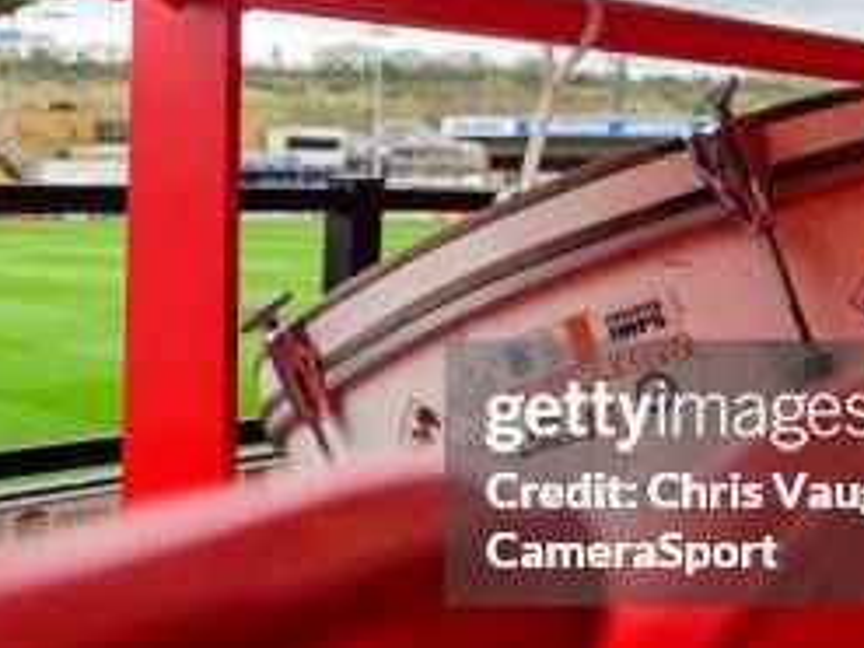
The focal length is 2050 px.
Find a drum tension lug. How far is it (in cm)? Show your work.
Location: (746, 194)
Endpoints: (708, 92), (820, 376)
Span in pixels = √((820 − 708)² + (376 − 92)²) = 305 px
Real span ≈ 16.4 cm
Depth = focal length × real span / span in pixels = 2050 × 16.4 / 305 = 110.2 cm
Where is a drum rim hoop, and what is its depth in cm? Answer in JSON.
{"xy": [638, 218], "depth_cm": 111.7}
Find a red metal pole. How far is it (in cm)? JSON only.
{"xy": [187, 218], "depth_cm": 121.3}
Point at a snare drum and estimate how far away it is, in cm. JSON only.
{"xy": [694, 267], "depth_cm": 111.6}
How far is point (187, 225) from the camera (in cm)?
121.3
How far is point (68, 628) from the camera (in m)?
0.506
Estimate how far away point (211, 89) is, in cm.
119.3
